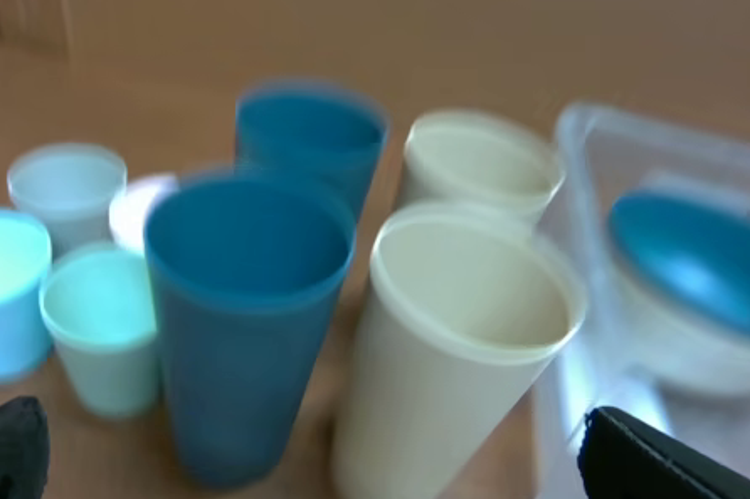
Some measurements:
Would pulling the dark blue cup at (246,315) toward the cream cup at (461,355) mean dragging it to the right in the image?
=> Yes.
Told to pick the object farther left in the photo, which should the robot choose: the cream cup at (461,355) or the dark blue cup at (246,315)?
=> The dark blue cup.
